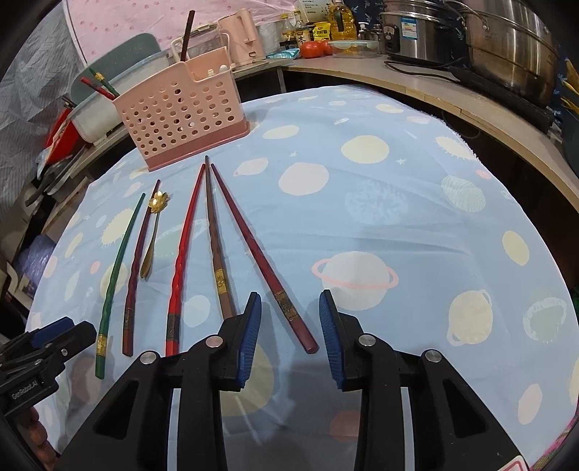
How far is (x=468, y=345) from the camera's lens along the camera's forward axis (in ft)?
0.291

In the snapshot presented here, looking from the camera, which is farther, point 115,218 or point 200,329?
point 115,218

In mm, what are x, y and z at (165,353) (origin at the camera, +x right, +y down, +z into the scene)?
(-80, 70, 115)

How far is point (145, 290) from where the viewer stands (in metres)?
0.156

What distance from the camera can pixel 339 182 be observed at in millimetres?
190

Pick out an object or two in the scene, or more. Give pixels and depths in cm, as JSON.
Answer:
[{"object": "maroon chopstick", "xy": [258, 253], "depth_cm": 15.6}]

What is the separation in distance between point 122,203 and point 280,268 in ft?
0.936

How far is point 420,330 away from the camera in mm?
103

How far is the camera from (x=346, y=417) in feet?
0.273

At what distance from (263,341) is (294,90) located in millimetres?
849

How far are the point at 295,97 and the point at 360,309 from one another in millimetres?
438

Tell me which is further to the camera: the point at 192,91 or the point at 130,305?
the point at 192,91

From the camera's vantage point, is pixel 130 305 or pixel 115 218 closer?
pixel 130 305

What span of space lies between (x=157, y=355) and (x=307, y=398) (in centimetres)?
7.4

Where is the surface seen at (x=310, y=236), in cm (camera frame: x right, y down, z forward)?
(1.3, -0.5, 15.9)

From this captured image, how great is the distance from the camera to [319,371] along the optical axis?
0.334 ft

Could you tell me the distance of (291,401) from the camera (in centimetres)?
9.3

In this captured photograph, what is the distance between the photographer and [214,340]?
0.249ft
